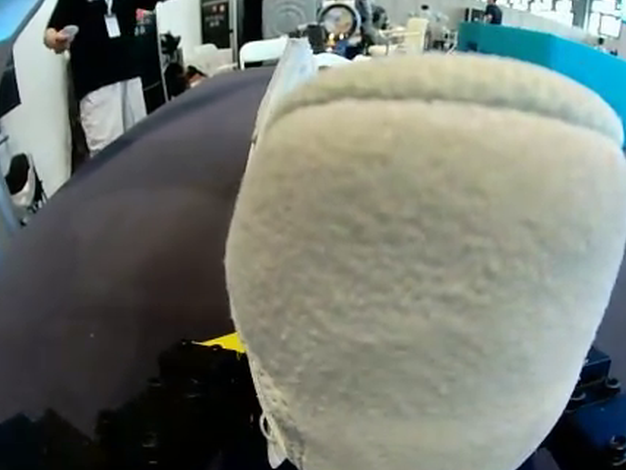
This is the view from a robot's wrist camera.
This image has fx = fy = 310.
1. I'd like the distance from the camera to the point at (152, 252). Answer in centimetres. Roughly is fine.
Somewhere near 20cm.
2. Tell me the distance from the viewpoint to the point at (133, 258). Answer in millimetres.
I'd estimate 198mm.
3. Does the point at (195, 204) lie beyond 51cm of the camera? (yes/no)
no
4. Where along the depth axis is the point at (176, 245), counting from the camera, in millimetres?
Roughly 204mm.
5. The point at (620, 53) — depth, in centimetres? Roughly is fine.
The depth is 254cm.
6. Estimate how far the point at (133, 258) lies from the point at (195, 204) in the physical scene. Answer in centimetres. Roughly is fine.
Best guess: 7cm.
